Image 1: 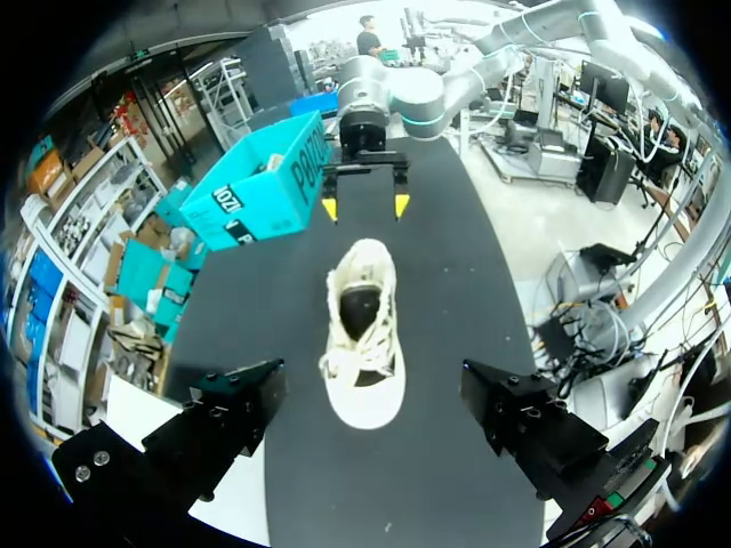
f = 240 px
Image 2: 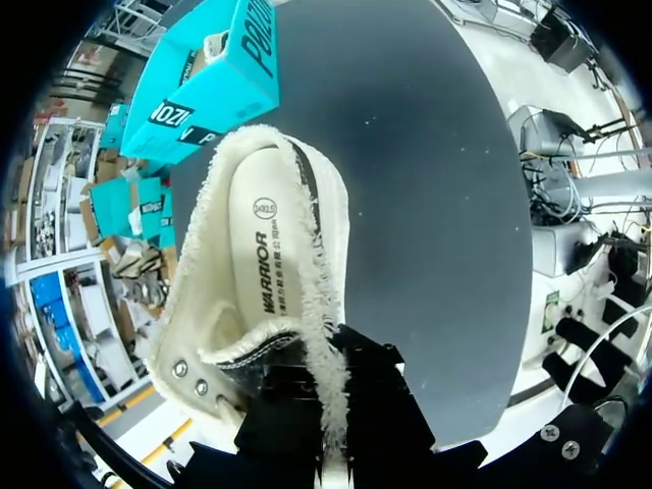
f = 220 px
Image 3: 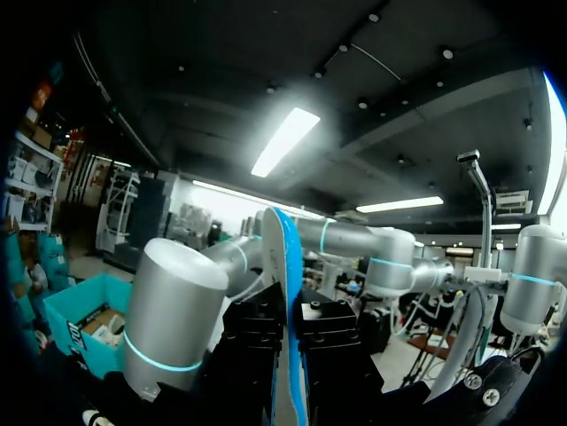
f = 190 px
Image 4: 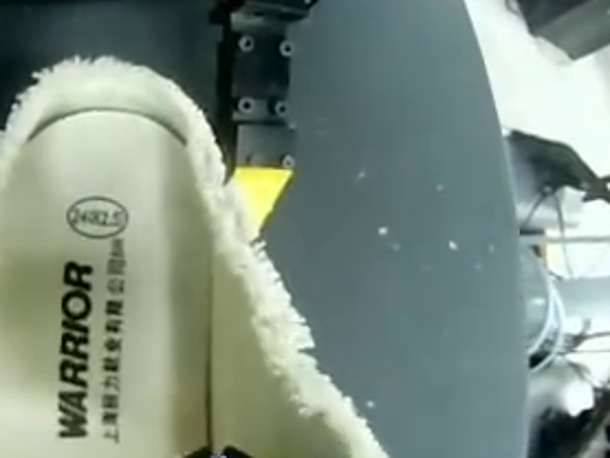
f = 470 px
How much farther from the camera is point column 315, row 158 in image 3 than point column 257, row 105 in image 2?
292.7 cm.
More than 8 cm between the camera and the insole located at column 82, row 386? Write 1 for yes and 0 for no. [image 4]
1
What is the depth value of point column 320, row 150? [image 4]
20.1 cm.
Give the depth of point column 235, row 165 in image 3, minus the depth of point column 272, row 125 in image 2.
395.8 cm.
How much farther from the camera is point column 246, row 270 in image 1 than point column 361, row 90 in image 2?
19.9 cm.
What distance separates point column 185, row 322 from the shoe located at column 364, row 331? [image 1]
44.2 cm.
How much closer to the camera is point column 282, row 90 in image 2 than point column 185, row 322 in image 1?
12.8 cm.
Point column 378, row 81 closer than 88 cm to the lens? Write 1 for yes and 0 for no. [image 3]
0
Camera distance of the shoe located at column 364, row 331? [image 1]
27.1 cm.
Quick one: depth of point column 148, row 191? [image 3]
141.2 cm.
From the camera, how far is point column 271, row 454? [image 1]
25.4 cm.
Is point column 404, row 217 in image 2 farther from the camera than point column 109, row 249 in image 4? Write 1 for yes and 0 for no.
1
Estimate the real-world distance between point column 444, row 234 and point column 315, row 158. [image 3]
432.2 cm.
